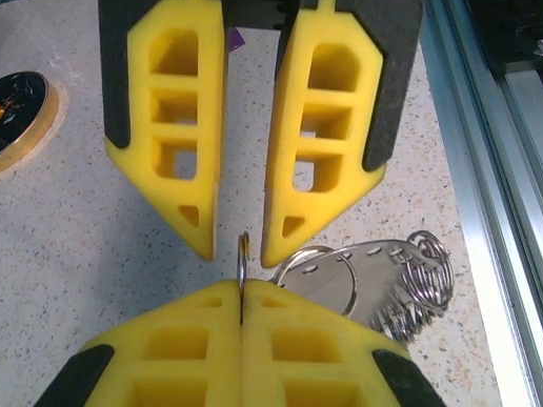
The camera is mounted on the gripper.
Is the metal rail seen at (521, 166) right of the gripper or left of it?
Confirmed: right.
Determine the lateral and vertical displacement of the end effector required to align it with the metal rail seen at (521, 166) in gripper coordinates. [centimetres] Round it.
Shift 19 cm right and 6 cm down.
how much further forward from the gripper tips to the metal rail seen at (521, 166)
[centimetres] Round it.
Around 18 cm forward.
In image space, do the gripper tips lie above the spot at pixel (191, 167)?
No.
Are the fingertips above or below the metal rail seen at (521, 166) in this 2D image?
The fingertips appear below the metal rail seen at (521, 166) in the 2D image.
